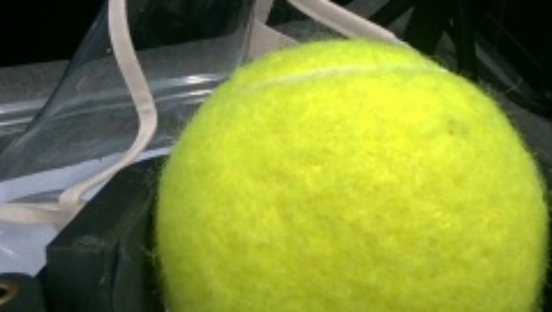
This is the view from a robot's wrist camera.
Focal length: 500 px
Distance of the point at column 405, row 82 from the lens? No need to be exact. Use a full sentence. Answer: From the lens, the point at column 405, row 82 is about 7 cm away.
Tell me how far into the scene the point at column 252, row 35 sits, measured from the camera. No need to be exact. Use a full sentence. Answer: The distance between the lens and the point at column 252, row 35 is 28 cm.
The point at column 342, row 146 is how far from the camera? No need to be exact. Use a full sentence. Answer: The scene depth at the point at column 342, row 146 is 7 cm.
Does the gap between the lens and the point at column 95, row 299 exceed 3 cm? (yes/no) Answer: Yes
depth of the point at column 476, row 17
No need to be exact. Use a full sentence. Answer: The point at column 476, row 17 has a depth from the camera of 139 cm.
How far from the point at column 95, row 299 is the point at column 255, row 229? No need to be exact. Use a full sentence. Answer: The direct distance between the point at column 255, row 229 and the point at column 95, row 299 works out to 2 cm.
